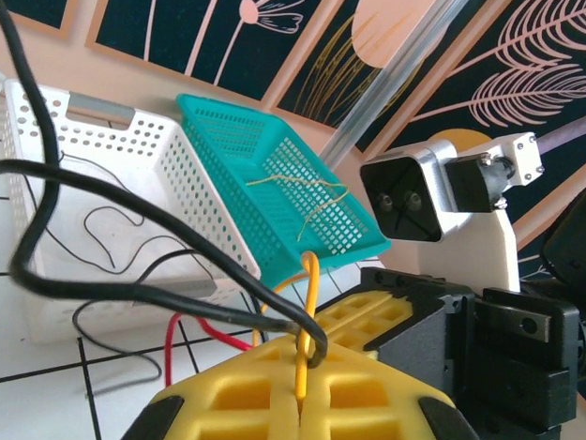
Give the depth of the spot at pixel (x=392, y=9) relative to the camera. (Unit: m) 0.724 m
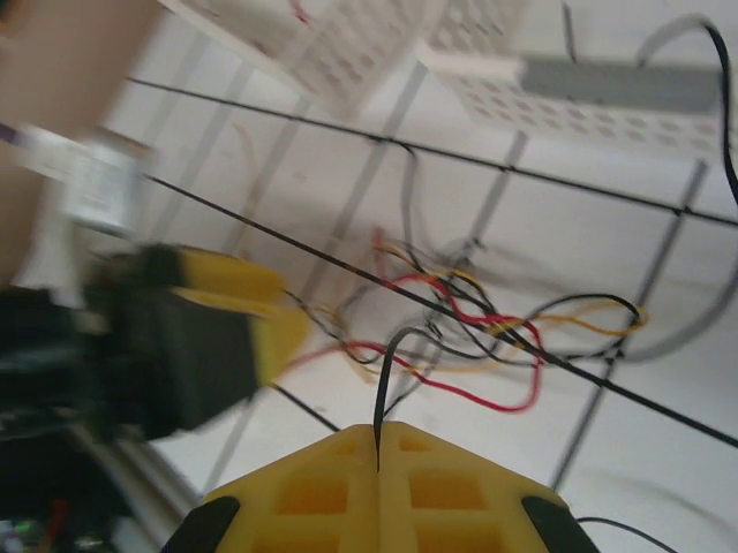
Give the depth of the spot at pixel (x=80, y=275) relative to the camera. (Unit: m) 0.198 m
